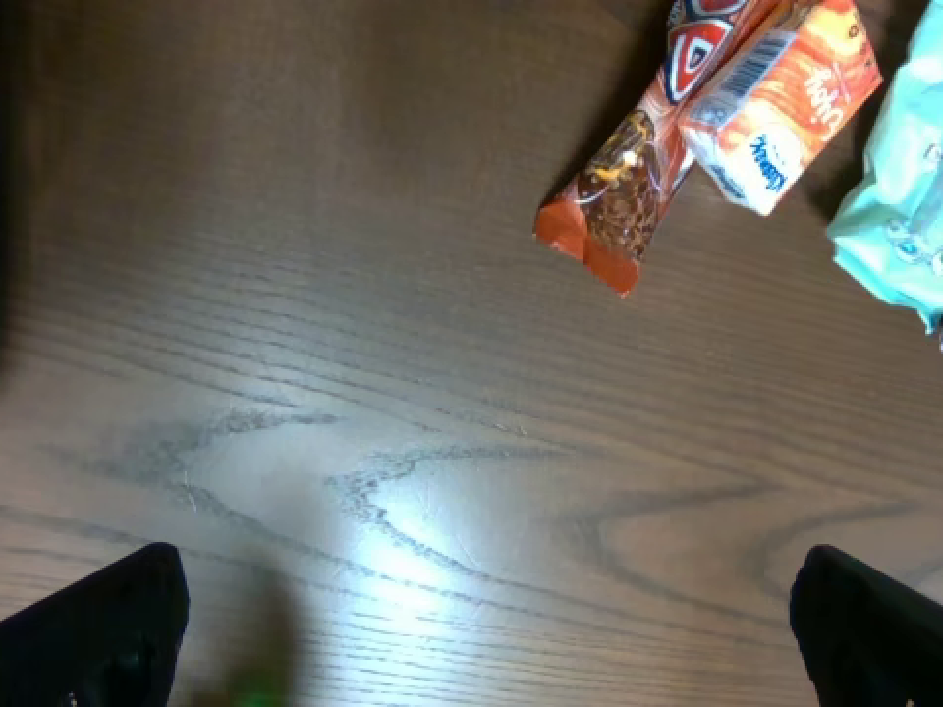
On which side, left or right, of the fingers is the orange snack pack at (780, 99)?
Right.
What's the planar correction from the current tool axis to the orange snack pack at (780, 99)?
Right by 11.0 centimetres, up by 5.3 centimetres.
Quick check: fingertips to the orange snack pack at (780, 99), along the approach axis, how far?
18.4 centimetres.
